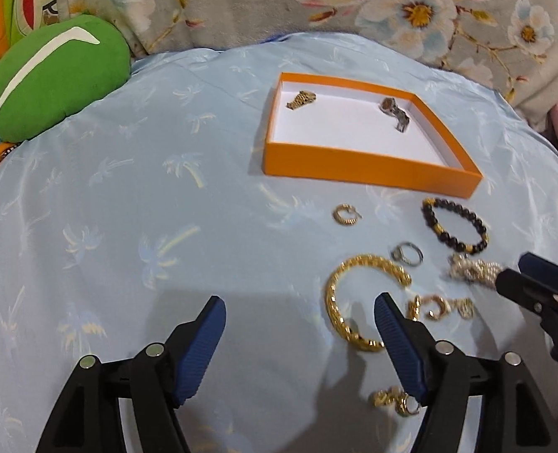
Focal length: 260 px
Question: the depth at the bed seen at <131, 209>, in inches? Number only.
Answer: 7.0

Question: How much is the distance from the point at <314, 303> to the orange box seen at <365, 162>, in inches? Number only.
Answer: 4.7

Question: what is distance of the orange box seen at <365, 162> to the camera
Give it in inches. Number only.
Answer: 7.6

Question: Is the point at <314, 303> further away from the camera than the point at <290, 67>? Return a boolean.
Answer: False

Question: What distance is the point at <409, 28> from the camera at, in inches? Number only.
Answer: 14.2

Question: How far into the scene is the point at <231, 340>, counting from the camera, in inches? Number only.
Answer: 4.8

Question: In this picture, how far from the camera is the point at <119, 168>, in inches? Number only.
Answer: 8.3

